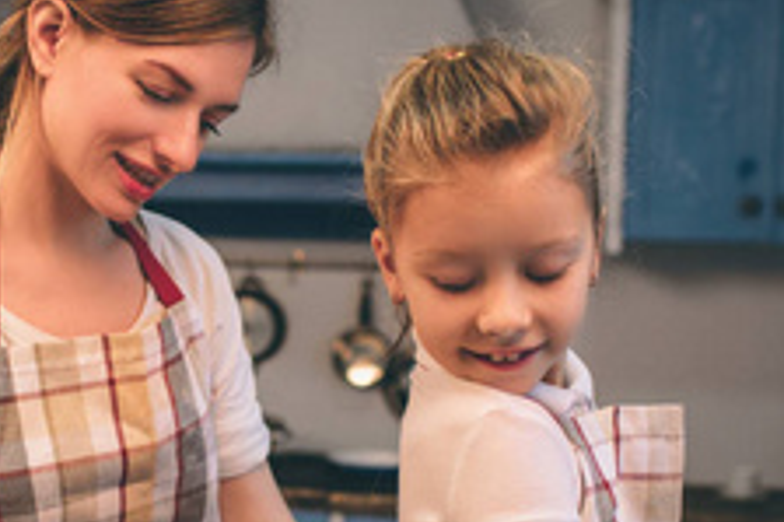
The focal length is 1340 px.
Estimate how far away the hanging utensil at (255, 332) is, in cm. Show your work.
Edge pixels: (252, 273), (273, 358)
Actual size: about 26.3 cm
Size in the image = sqrt((273 - 252)^2 + (358 - 273)^2) = 88 px
Depth = focal length * actual size / size in the image = 1340 * 26.3 / 88 = 400.5 cm
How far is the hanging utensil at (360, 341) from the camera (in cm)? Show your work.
Edge pixels: (363, 277), (363, 391)
Actual size: about 33.8 cm
Size in the image = 391 - 277 = 114 px
Depth = focal length * actual size / size in the image = 1340 * 33.8 / 114 = 397.3 cm
